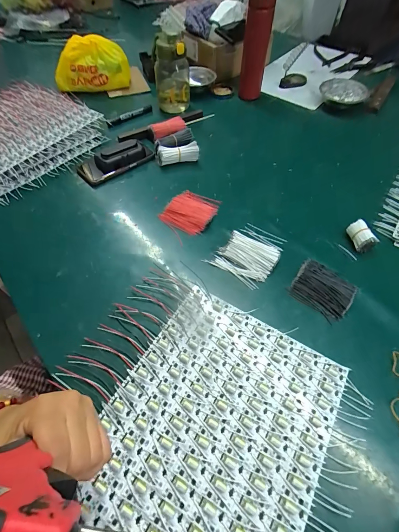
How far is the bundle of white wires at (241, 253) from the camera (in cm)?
46.6
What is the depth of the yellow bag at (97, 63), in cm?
77.4
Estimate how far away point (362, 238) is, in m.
0.460
